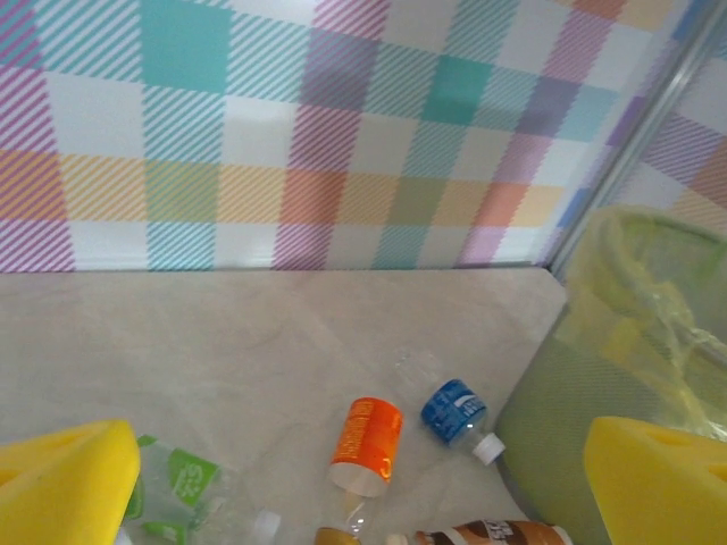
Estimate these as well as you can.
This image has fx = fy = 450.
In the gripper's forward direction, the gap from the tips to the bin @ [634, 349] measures 7 inches.
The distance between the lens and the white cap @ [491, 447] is 18 inches.
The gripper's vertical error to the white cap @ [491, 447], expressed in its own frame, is 12 inches down.
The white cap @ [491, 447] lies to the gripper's right.
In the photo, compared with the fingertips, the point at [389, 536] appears lower.
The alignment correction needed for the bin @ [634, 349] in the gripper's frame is 8 inches right and 4 inches down.
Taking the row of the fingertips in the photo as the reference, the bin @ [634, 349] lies above it.
